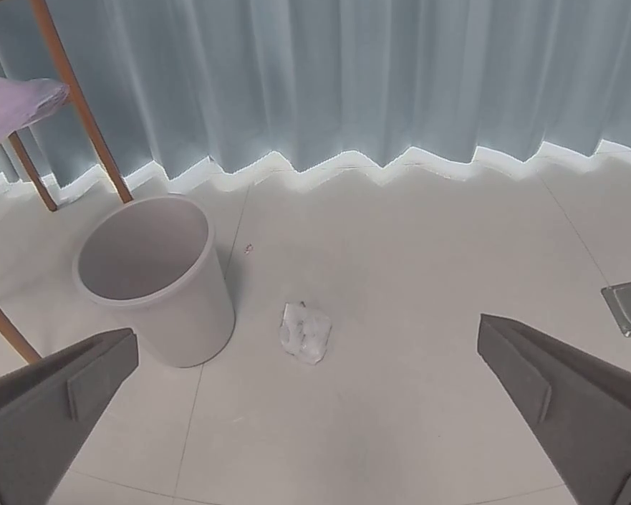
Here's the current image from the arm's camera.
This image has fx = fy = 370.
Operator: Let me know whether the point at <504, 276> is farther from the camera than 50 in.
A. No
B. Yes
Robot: A
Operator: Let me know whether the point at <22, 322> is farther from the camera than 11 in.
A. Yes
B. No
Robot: A
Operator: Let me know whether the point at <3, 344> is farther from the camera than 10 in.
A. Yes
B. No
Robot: A
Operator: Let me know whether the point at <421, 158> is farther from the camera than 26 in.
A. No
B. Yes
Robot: B
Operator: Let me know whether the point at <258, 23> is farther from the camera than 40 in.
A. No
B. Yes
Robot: A
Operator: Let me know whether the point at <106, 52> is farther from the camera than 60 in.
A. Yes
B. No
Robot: B
